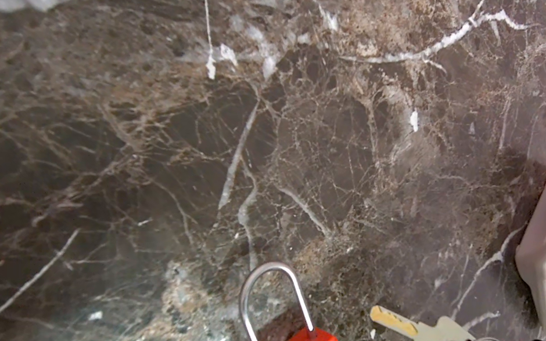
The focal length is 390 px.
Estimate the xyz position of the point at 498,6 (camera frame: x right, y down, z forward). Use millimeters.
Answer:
(170, -114, 289)

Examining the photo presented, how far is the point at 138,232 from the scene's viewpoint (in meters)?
0.142

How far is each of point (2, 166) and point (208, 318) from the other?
0.269ft

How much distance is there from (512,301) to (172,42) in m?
0.322

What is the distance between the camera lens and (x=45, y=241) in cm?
12.7

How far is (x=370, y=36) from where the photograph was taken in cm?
21.0

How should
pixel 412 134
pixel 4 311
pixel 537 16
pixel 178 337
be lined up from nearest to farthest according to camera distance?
pixel 4 311, pixel 178 337, pixel 412 134, pixel 537 16

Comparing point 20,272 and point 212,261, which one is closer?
point 20,272

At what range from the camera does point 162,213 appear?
0.147 metres

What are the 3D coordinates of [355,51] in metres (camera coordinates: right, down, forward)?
(0.043, -0.056, 0.203)

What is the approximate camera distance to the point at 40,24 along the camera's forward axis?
13.1cm

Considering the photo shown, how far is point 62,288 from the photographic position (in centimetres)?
12.9

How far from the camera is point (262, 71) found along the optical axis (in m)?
0.172

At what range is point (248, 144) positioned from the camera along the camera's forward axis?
0.167 m

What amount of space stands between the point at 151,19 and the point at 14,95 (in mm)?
49

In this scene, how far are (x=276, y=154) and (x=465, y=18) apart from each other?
0.180 metres

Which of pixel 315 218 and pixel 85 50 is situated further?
pixel 315 218

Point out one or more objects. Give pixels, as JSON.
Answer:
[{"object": "key", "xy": [419, 328]}]
